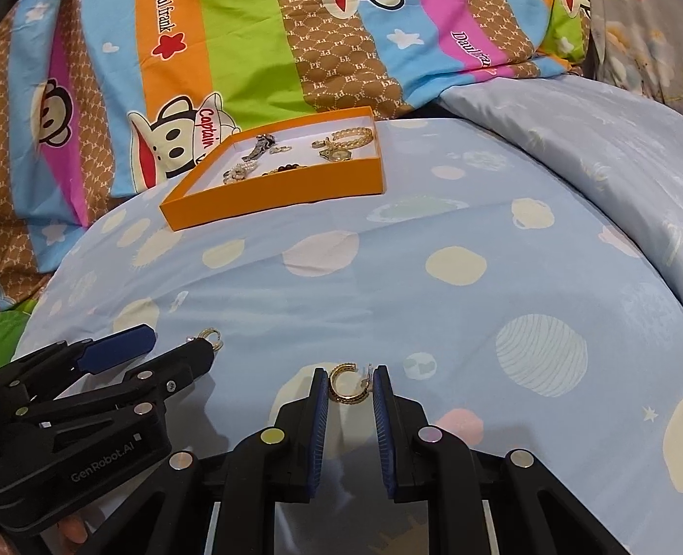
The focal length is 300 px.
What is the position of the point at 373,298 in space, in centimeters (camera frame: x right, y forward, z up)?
(1.7, 15.9, -1.1)

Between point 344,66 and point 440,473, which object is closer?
point 440,473

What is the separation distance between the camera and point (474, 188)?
8.73 inches

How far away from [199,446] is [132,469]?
5.0 centimetres

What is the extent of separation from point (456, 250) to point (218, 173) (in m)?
0.311

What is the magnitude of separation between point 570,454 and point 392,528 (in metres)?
0.077

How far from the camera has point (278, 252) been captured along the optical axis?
202 millimetres

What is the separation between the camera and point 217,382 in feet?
0.454

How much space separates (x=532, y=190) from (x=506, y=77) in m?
0.399

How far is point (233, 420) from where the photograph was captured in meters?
0.122

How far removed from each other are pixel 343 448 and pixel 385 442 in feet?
0.122

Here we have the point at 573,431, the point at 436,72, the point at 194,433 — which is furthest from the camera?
the point at 436,72

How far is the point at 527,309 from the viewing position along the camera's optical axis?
0.134 metres

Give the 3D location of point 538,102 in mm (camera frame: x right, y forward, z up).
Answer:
(266, 301, 250)

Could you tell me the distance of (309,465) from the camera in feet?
0.223

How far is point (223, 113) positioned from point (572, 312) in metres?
0.543

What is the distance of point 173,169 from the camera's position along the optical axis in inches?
17.08

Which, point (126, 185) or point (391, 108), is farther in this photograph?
point (126, 185)

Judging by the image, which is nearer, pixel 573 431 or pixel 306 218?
pixel 573 431

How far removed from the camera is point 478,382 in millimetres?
114

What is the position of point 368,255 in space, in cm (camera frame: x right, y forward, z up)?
(1.6, 18.5, 1.4)

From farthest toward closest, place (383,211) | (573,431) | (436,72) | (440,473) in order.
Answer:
(436,72) → (383,211) → (573,431) → (440,473)

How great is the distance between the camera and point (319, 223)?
0.219 m
